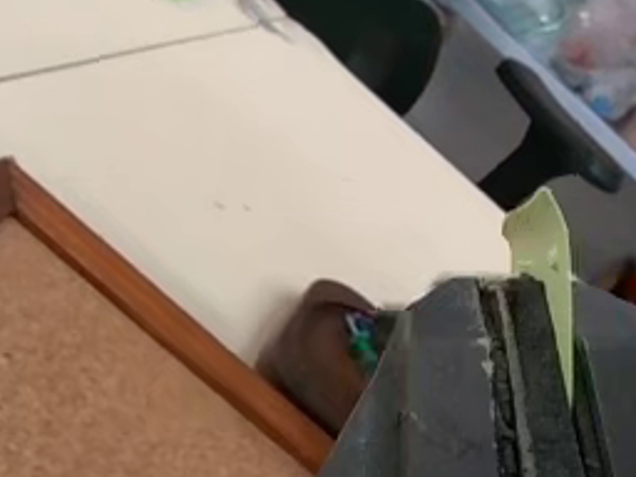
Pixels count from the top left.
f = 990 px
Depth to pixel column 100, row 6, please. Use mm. 488 millimetres
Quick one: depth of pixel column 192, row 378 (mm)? 293 millimetres
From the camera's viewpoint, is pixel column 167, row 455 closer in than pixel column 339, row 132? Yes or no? yes
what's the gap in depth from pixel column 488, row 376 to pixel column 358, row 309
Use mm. 326 millimetres
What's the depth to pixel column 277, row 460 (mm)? 289 millimetres
